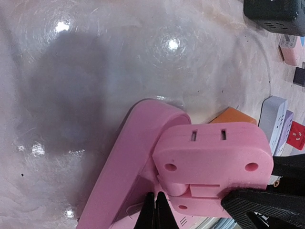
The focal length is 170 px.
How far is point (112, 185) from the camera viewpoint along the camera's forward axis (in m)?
0.089

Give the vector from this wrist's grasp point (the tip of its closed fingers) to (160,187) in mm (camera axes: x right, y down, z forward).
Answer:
(4, -6, 3)

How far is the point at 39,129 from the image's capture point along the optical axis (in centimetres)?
8.5

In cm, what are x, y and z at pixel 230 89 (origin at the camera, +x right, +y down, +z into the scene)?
(7.7, -2.5, 15.3)

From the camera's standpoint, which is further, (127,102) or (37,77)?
(127,102)

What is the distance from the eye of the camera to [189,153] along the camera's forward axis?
7.1cm

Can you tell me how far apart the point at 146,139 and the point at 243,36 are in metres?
0.139

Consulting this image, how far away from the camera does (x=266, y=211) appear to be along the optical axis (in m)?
0.061

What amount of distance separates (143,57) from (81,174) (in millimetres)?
92

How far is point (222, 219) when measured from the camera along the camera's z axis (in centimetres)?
29.5

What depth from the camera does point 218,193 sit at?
3.13 inches

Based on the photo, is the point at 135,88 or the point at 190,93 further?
the point at 190,93

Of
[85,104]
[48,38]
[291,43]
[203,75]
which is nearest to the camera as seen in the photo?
[48,38]

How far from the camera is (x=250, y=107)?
0.609 feet

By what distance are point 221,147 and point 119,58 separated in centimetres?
7.3

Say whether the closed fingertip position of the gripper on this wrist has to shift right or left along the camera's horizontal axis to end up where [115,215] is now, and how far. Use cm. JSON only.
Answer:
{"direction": "left", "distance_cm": 2.2}

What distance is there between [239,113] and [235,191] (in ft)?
0.312

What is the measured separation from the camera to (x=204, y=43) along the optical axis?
0.119m

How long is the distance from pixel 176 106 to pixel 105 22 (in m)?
0.077

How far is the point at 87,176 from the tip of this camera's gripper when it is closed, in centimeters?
5.3

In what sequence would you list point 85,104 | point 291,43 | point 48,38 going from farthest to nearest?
point 291,43, point 85,104, point 48,38

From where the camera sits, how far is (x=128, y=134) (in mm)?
96

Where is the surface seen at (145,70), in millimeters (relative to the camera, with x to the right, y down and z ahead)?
(-4, -28, 105)

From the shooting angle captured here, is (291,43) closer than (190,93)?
No

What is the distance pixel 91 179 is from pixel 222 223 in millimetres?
318

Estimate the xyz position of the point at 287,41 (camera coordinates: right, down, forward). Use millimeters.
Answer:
(188, -103, 167)

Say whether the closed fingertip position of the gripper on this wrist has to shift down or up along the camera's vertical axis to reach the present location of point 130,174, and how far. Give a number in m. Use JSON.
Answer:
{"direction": "up", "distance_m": 0.019}
